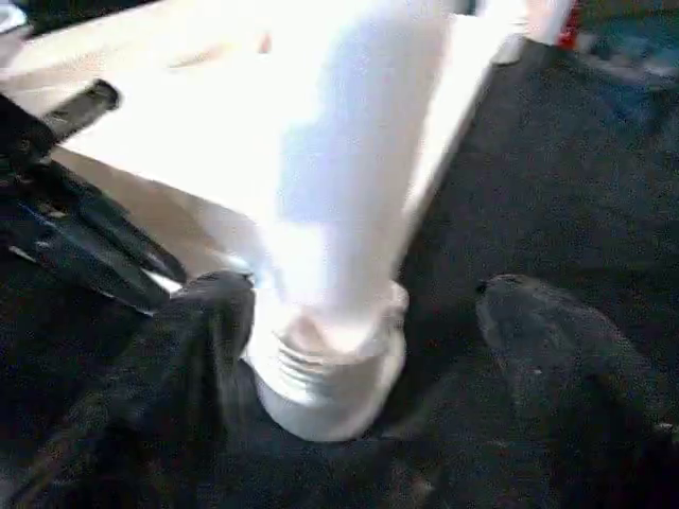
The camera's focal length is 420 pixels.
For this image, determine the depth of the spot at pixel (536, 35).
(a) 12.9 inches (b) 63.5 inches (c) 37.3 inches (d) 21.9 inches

(d) 21.9 inches

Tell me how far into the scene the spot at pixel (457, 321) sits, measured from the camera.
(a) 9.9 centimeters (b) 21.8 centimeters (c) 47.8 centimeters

(b) 21.8 centimeters

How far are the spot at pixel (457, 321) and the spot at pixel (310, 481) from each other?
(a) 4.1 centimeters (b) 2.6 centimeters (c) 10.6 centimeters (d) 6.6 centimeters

(c) 10.6 centimeters

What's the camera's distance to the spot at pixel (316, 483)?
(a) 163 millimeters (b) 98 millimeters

(a) 163 millimeters

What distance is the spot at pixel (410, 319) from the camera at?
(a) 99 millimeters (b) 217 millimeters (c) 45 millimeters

(b) 217 millimeters

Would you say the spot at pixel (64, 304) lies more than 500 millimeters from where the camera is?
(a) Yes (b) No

(b) No

